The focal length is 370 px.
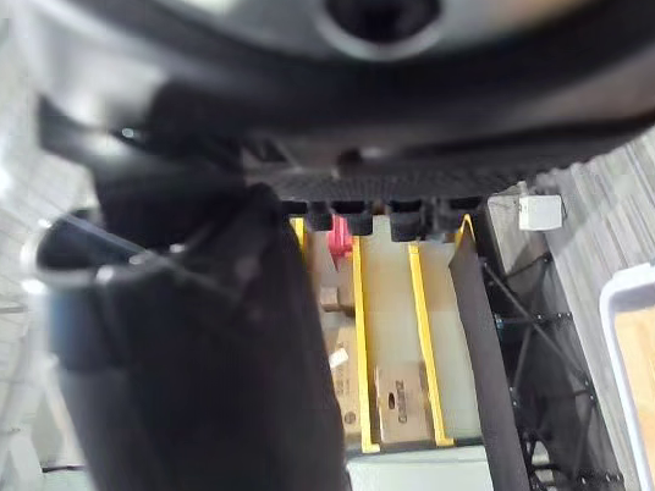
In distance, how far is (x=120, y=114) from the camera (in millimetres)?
55

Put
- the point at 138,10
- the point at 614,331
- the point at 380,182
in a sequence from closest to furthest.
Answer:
the point at 138,10 → the point at 380,182 → the point at 614,331

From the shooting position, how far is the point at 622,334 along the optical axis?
0.419m

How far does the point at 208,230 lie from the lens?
0.054m

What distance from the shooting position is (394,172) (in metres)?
0.066

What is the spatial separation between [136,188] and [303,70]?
0.030 meters

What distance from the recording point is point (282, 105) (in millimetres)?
54

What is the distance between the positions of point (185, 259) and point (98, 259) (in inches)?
0.45

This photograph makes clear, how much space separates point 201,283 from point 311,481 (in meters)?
0.049

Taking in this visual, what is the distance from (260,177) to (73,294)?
0.101 feet

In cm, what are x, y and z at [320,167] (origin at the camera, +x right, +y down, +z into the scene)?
(-0.1, -1.3, 6.2)

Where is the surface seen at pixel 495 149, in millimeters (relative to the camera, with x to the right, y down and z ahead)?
(29, -16, 62)

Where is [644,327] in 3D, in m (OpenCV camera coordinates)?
(0.347, 0.090, 0.378)

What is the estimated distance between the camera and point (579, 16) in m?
0.048

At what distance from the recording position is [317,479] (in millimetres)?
74

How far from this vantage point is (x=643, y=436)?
0.386m

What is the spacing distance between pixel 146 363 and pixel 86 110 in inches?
1.44

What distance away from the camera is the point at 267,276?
61mm

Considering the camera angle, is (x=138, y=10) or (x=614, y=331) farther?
(x=614, y=331)

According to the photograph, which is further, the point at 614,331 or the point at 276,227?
the point at 614,331

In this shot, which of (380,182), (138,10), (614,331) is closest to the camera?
(138,10)
